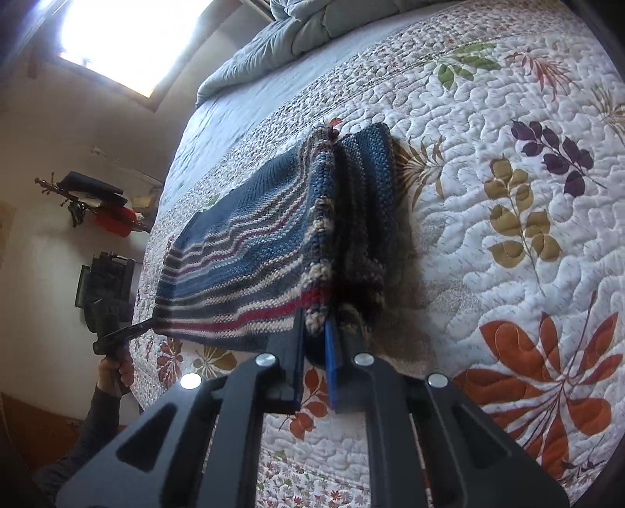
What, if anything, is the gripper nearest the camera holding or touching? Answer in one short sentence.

Its finger tips are at the edge of a folded, striped knitted item.

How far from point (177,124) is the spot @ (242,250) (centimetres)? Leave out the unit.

237.1

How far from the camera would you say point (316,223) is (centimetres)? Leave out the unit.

15.3

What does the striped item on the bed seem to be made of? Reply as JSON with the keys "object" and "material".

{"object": "striped item", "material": "knitted yarn"}

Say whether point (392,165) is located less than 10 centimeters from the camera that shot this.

Nope.

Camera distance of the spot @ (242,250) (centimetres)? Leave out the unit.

30.4

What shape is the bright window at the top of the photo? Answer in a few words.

Roughly rectangular, seen at an angle

